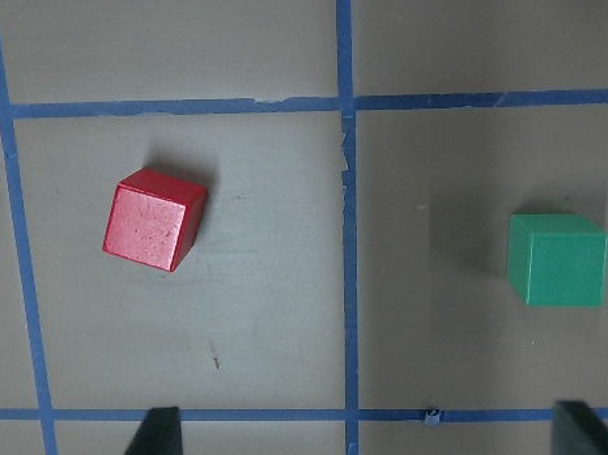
point x=426, y=433 range from camera:
47.4 cm.
larger camera distance point x=147, y=353 or point x=151, y=217:
Point x=147, y=353.
distance from point x=186, y=394 to point x=426, y=433:
18.8 cm.
direct distance point x=33, y=269–point x=310, y=17:
27.3 cm.
point x=33, y=269 depth beyond point x=310, y=17:
6.2 cm.
true distance point x=29, y=250 to point x=147, y=353:
11.6 cm.
point x=186, y=394 distance from viewpoint:
47.7 cm.
